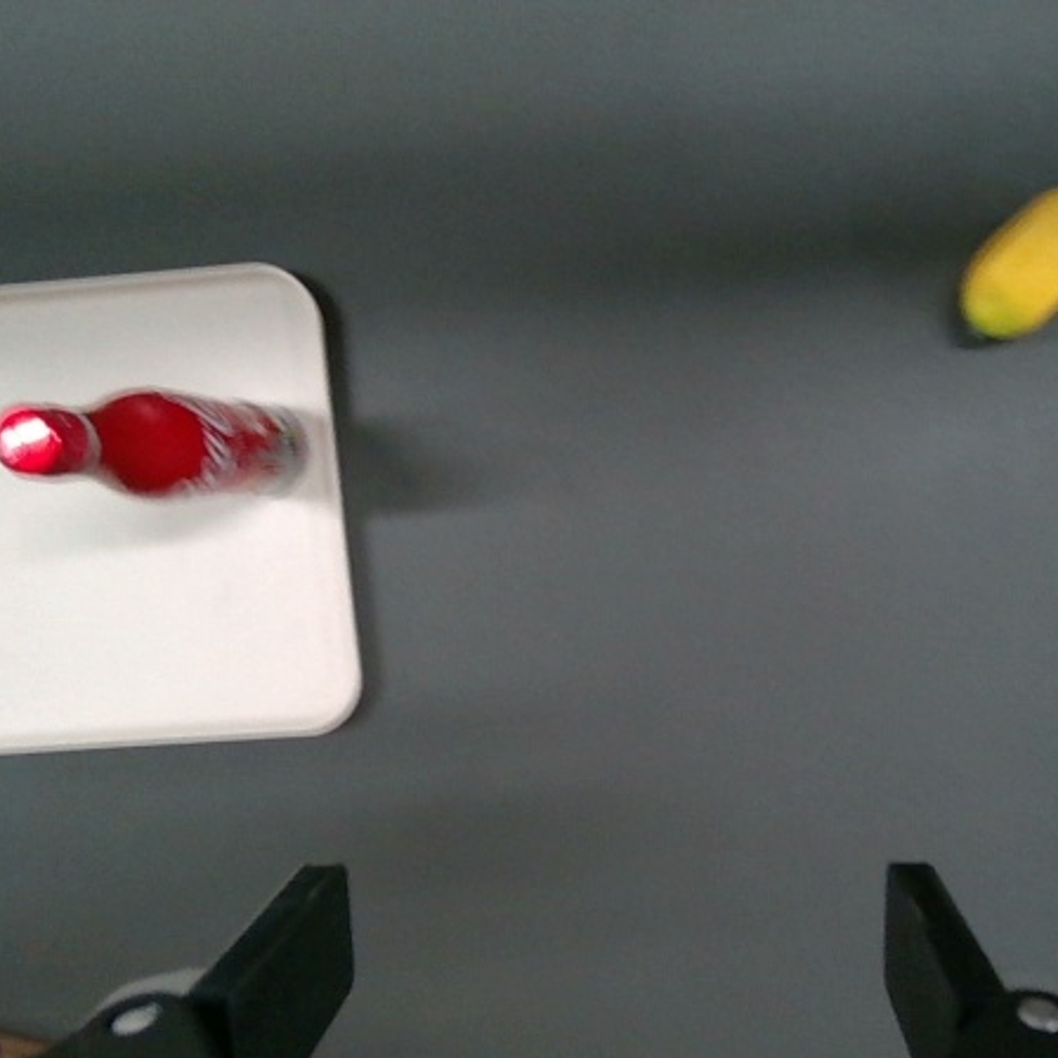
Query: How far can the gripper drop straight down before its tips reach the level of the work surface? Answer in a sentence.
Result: The tool tip's height over the work surface is 37.0 cm.
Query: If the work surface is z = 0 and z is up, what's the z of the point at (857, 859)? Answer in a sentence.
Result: The point at (857, 859) is 0.0 cm above the work surface.
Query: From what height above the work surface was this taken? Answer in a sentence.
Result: The camera is 51.8 cm above the work surface.
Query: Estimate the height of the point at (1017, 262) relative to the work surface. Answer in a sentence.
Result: Measured up from the work surface, the point at (1017, 262) is at 4.7 cm.
